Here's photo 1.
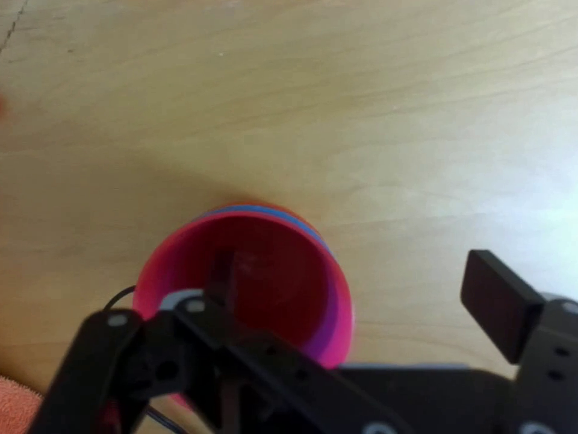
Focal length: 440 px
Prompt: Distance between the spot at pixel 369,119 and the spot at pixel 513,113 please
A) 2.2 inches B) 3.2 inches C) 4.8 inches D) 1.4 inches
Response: B) 3.2 inches

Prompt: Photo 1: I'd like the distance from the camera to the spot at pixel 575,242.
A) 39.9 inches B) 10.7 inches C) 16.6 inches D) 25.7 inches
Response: B) 10.7 inches

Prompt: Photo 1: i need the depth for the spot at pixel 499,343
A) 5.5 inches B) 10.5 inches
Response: A) 5.5 inches

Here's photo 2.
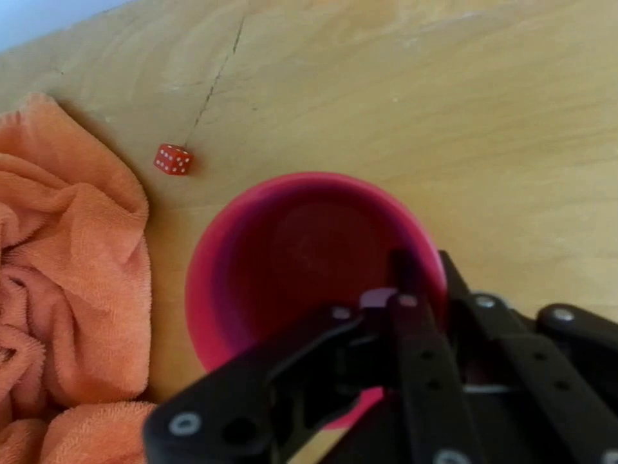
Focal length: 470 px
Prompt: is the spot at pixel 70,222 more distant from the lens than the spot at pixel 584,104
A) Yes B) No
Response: A) Yes

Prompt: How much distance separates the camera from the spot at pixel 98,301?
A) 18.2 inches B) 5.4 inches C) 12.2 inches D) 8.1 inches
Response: C) 12.2 inches

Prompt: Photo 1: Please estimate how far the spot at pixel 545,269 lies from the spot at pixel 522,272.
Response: 0.5 inches

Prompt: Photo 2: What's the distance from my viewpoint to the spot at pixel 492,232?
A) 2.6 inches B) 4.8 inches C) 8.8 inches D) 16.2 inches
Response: C) 8.8 inches

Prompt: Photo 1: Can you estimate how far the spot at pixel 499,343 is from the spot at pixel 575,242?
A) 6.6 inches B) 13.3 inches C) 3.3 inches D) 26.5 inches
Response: A) 6.6 inches

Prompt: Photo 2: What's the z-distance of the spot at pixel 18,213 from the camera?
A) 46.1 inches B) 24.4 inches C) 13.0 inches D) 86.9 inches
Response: C) 13.0 inches

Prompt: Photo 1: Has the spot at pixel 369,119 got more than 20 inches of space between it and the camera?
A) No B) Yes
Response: A) No

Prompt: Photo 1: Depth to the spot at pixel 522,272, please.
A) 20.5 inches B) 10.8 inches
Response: B) 10.8 inches

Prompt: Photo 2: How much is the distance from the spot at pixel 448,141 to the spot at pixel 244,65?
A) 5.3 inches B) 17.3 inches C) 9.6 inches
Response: A) 5.3 inches

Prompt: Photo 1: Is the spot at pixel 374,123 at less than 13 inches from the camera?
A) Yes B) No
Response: A) Yes

